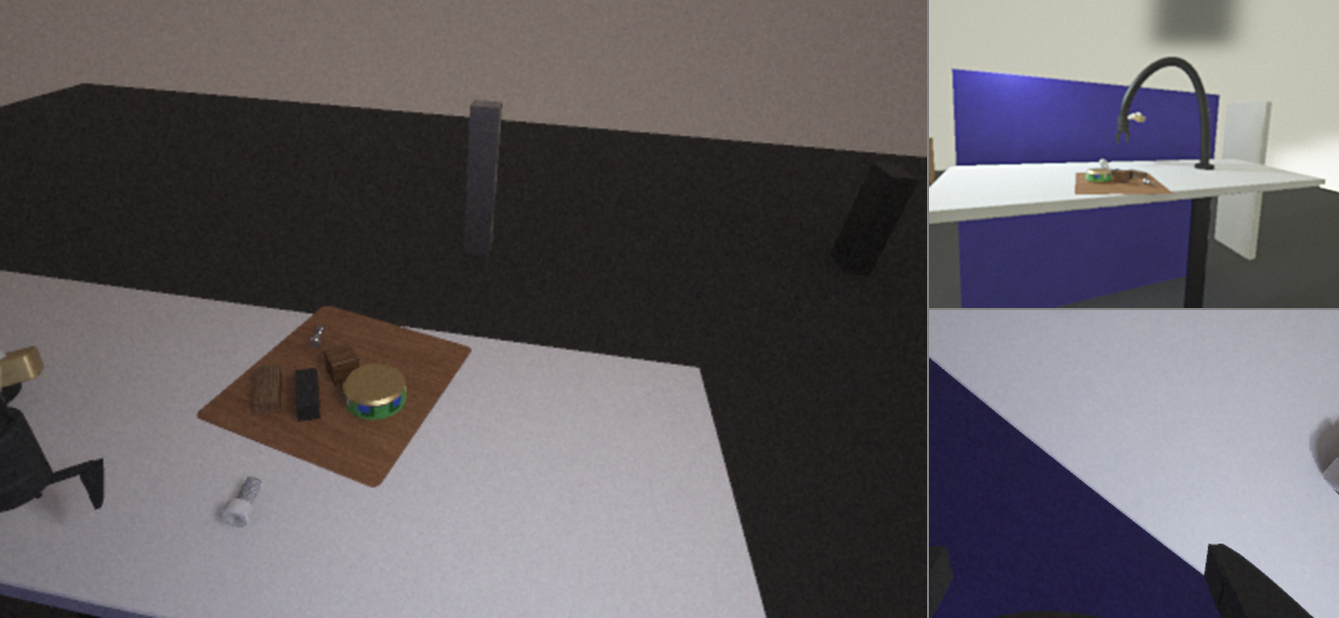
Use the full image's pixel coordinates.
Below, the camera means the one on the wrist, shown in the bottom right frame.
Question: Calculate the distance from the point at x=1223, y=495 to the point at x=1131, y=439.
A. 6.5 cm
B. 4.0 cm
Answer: A

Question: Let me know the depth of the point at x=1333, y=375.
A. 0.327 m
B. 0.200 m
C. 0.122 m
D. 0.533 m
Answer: B

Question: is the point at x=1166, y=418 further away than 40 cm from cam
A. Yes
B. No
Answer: B

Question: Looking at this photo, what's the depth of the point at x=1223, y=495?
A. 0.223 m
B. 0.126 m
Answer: A

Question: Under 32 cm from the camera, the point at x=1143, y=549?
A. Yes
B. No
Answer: B

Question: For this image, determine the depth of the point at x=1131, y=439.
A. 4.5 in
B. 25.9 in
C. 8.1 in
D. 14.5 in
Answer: C

